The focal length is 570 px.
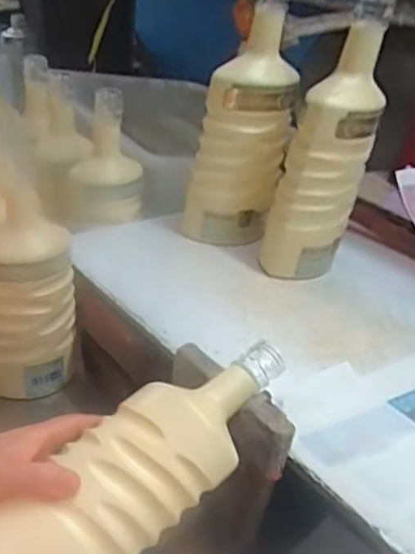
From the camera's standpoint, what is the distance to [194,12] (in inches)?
57.34

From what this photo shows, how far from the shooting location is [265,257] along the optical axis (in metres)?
0.666

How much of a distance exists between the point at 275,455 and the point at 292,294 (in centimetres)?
26.5

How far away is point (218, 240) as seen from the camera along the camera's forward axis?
70.9 cm

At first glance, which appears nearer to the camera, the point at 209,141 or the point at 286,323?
the point at 286,323

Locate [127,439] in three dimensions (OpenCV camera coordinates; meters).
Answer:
(-0.052, 0.107, 0.366)

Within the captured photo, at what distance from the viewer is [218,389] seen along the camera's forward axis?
0.422 m

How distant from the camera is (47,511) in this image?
1.074 feet

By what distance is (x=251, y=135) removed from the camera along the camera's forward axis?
2.187ft

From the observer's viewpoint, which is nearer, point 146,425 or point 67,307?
point 146,425

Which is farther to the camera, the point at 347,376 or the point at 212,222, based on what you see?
the point at 212,222

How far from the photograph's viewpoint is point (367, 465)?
42.0cm

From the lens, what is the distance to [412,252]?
0.737 meters

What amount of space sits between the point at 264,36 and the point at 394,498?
466 millimetres

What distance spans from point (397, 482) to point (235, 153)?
39.1 cm

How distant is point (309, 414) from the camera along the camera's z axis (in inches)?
18.02

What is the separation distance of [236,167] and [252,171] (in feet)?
0.058

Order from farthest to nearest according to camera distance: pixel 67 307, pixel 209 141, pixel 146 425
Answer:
pixel 209 141
pixel 67 307
pixel 146 425

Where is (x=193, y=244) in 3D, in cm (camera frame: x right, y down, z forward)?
(-1.9, -3.2, 69.9)

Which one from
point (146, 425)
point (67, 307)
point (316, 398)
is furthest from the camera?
point (67, 307)

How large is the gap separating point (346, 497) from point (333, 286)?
12.24 inches

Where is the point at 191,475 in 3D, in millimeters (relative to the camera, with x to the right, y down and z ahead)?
(-9, 131, 365)

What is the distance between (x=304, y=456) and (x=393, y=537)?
0.079 metres
